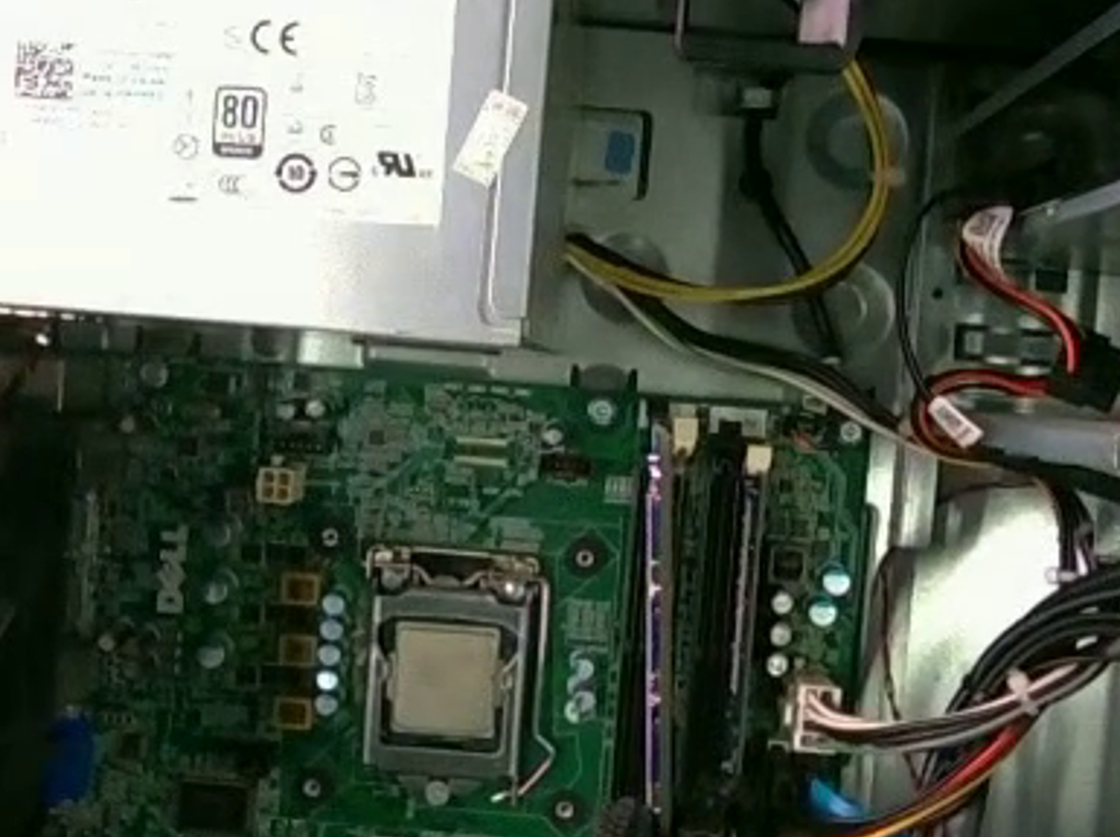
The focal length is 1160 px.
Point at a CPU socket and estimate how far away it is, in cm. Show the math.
Pixel: (458, 632)
Opposite edges: (450, 777), (459, 553)
Apparent span = sqrt((459 - 450)^2 + (777 - 553)^2) = 224 px
Actual span ≈ 6.5 cm
Distance from the camera = focal length * actual span / apparent span = 1160 * 6.5 / 224 = 33.7 cm
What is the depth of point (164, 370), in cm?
33.7
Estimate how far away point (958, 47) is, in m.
0.324
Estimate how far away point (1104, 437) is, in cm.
20.7
